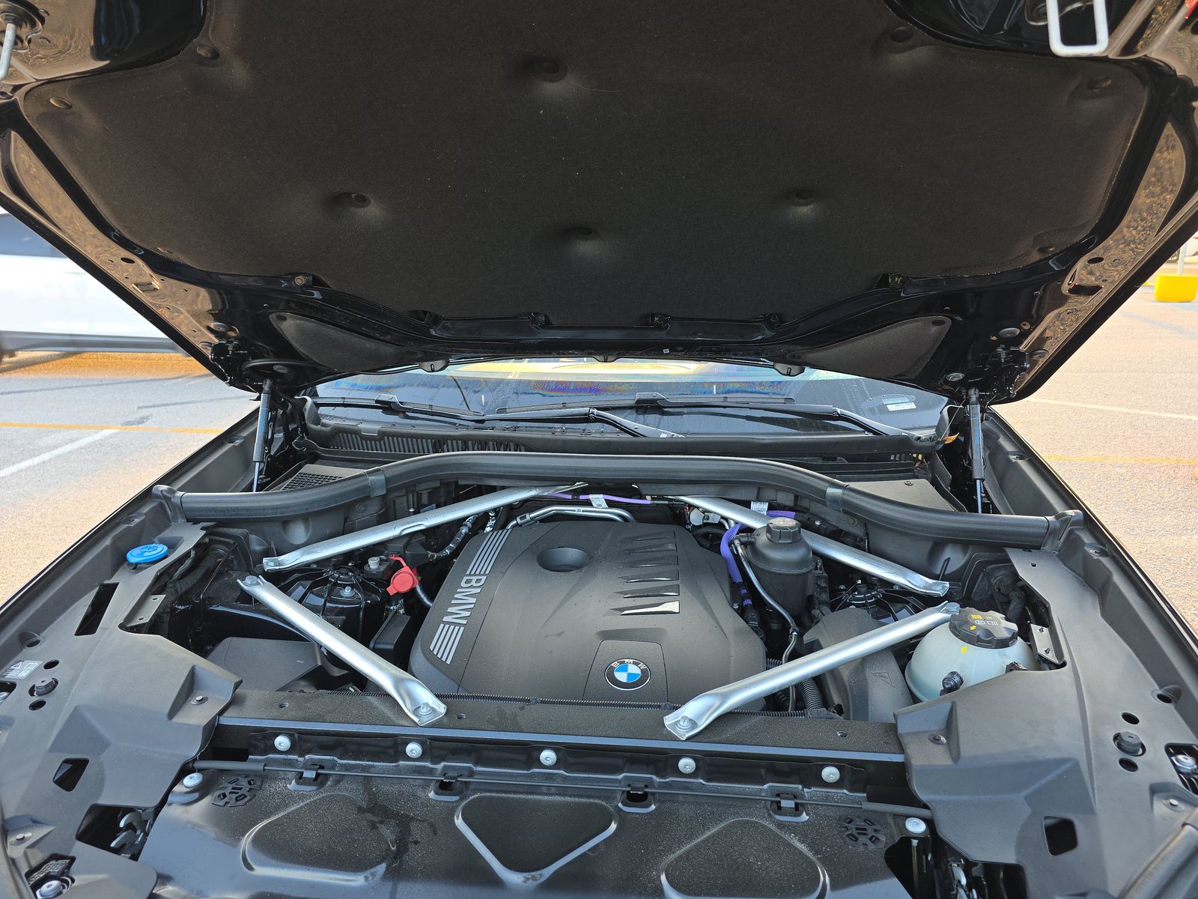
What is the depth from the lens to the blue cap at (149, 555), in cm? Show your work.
Edges: (125, 559), (168, 548)
Physical size parallel to the image plane ≈ 7.2 cm
Size in pixels = sqrt((168 - 125)^2 + (559 - 548)^2) = 44 px
Focal length ≈ 800 px
Distance from the camera = focal length * physical size / size in pixels = 800 * 7.2 / 44 = 130.9 cm
